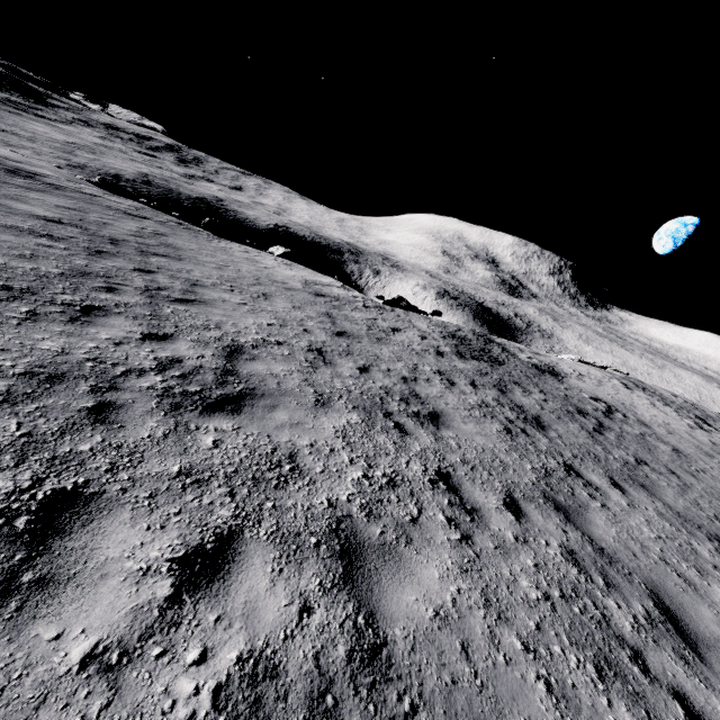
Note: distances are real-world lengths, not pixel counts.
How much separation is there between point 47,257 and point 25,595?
7.09 meters

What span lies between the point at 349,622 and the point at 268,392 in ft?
11.2

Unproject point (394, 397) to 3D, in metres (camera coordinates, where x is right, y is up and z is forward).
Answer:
(0.69, -0.76, 7.27)

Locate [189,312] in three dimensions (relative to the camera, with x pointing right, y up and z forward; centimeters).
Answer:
(-341, 96, 720)

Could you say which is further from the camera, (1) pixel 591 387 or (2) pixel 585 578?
(1) pixel 591 387

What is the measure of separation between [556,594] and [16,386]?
561cm

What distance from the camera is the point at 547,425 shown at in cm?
962

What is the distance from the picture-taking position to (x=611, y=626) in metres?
3.57

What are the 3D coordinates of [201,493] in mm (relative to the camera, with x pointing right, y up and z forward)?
(-1347, -1136, 3068)

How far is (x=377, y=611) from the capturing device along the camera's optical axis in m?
2.66

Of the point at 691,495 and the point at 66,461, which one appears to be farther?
the point at 691,495

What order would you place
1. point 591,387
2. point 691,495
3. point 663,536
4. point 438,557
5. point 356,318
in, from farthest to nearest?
point 591,387
point 356,318
point 691,495
point 663,536
point 438,557

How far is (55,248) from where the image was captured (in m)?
7.45

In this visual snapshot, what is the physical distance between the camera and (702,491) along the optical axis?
371 inches

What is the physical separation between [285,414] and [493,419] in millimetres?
5592

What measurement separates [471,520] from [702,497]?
28.4 ft

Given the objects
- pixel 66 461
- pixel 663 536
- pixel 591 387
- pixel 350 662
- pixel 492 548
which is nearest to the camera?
pixel 350 662

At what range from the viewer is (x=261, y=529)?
2.96m

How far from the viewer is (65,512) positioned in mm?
2436

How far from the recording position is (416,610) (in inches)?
110

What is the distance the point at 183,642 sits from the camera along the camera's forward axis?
6.57 feet

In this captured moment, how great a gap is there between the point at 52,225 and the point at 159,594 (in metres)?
10.3

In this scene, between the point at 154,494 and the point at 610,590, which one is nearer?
the point at 154,494
